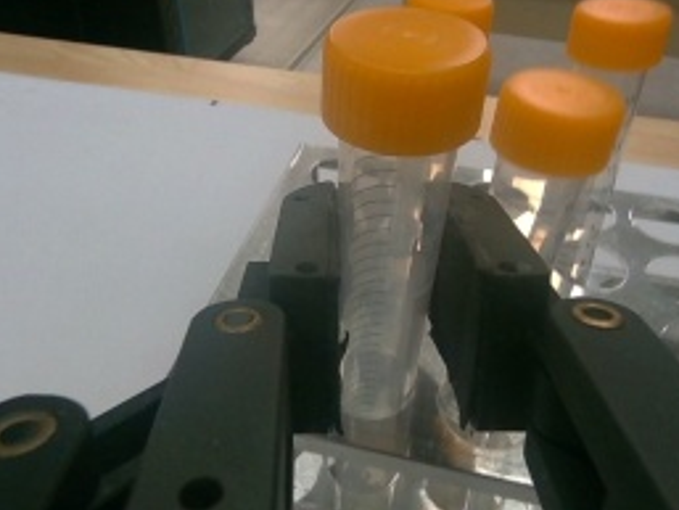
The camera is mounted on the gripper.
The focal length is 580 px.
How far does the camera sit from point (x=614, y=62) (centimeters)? 12.4
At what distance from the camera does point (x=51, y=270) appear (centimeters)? 24.7
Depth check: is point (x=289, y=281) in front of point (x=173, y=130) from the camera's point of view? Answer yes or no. Yes.
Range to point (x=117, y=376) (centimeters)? 20.6
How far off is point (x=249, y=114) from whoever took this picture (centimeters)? 34.8
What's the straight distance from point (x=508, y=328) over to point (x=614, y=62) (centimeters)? 8.0
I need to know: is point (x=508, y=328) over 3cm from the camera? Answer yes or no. Yes.
